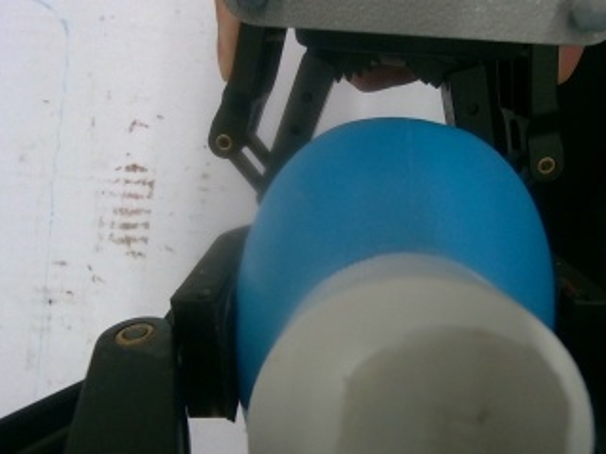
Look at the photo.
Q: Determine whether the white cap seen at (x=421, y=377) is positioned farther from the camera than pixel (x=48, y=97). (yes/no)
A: No.
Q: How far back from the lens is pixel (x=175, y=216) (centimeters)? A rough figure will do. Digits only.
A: 33
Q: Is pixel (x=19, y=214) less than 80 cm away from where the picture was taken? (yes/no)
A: Yes.
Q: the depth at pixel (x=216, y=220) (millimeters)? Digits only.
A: 325
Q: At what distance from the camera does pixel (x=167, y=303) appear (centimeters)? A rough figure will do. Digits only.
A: 33
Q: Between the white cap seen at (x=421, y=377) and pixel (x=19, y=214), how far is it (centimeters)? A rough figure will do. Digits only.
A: 37
